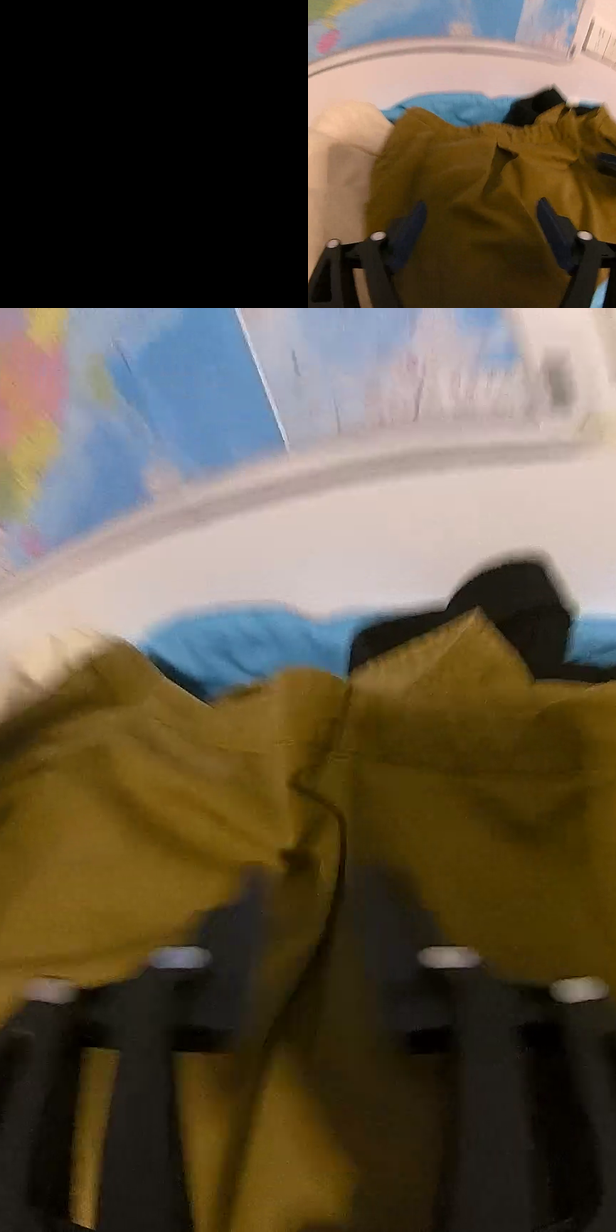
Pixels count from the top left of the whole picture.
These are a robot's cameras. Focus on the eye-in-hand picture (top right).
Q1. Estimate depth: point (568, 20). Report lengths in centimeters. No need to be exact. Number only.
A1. 20

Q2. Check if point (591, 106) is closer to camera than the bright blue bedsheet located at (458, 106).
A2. Nope.

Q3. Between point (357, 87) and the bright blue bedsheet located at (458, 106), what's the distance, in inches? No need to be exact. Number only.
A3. 7

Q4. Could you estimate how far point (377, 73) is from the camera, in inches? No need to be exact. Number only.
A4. 9

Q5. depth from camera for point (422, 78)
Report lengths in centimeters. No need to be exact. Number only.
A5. 25

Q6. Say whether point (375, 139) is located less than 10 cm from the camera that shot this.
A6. Nope.

